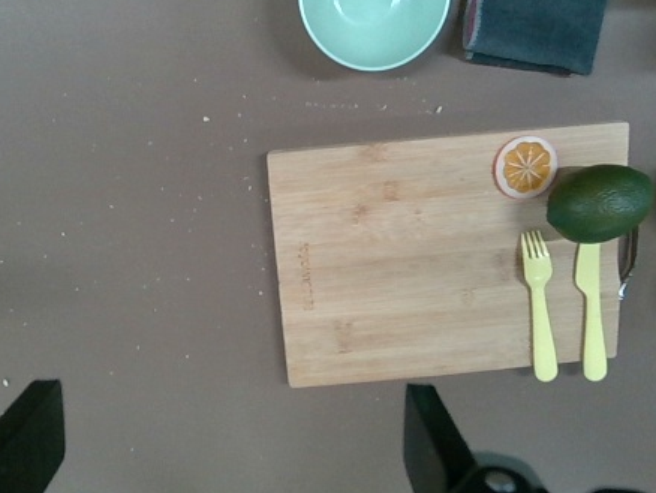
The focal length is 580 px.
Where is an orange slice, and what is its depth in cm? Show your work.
Position in the image: (524, 165)
Edges: (494, 167), (556, 167)
Size in pixels = 556 − 494 = 62 px
True size ≈ 5.6 cm
Depth = focal length × true size / size in pixels = 580 × 5.6 / 62 = 52.4 cm
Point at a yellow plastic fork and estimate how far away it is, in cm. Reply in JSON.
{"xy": [538, 267], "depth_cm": 53.8}
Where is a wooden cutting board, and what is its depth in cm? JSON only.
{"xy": [402, 285], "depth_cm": 55.2}
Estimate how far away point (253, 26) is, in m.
0.51
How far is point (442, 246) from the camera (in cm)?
54.4
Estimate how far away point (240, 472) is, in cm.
61.2
